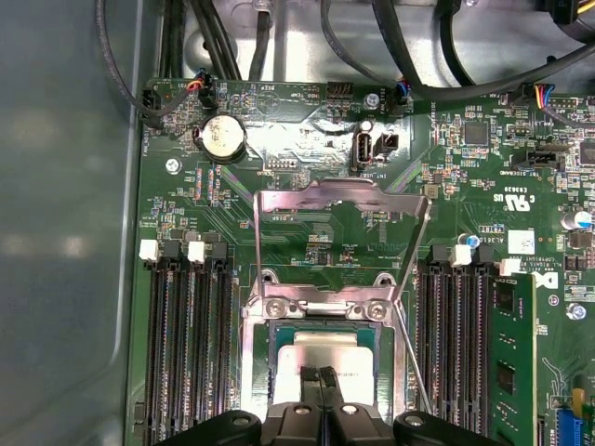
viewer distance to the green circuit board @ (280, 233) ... 0.174 metres
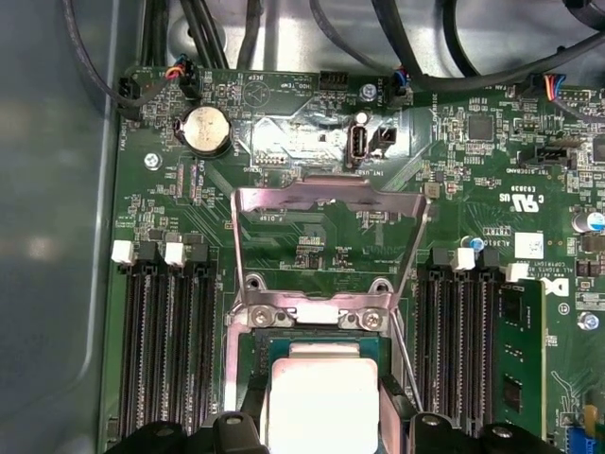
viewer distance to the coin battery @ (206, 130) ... 0.160 metres
